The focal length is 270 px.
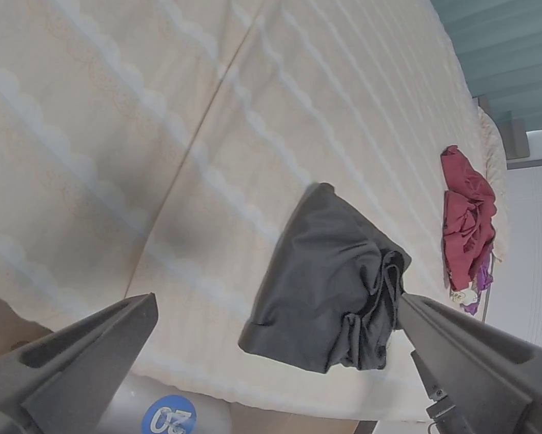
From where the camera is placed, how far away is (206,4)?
0.670 ft

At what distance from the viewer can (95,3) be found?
0.15 metres

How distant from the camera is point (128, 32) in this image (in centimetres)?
16.8

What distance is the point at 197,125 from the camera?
213mm

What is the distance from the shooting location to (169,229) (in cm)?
20.4

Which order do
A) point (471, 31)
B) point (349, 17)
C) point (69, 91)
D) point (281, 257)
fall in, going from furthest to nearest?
point (471, 31), point (349, 17), point (281, 257), point (69, 91)

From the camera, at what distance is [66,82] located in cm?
14.7

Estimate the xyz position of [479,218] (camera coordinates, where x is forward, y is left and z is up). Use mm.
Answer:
(615, -568, -23)

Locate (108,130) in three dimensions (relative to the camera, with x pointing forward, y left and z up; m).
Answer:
(0.170, 0.121, 0.060)

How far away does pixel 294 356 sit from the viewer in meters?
0.27

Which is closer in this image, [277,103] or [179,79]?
[179,79]

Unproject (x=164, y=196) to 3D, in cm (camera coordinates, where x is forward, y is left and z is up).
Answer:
(20.1, 8.3, 1.5)

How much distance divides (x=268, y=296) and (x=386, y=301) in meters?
0.20

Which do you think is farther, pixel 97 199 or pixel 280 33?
pixel 280 33

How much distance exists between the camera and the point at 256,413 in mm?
297

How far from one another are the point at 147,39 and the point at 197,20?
0.05 metres

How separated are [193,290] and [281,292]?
0.279 feet

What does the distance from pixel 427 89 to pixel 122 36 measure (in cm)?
73.8

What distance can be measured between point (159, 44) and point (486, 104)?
6.501ft

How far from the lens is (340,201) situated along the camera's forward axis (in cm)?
33.6

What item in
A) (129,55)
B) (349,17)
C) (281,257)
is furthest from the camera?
(349,17)

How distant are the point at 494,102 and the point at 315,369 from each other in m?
2.05

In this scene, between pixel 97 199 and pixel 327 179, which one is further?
pixel 327 179
